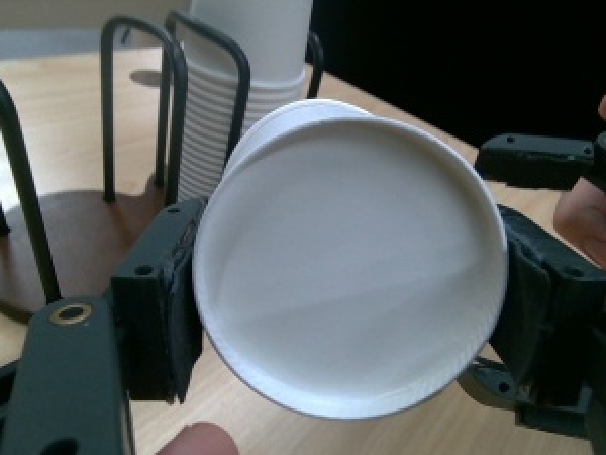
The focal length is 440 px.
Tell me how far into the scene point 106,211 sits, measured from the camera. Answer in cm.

27.4 centimeters

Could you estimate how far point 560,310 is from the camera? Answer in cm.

7.3 centimeters

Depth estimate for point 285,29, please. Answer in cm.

22.9 centimeters

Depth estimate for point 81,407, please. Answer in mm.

52 millimeters

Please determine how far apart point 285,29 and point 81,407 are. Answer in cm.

21.8 centimeters

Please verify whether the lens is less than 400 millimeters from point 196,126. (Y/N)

Y

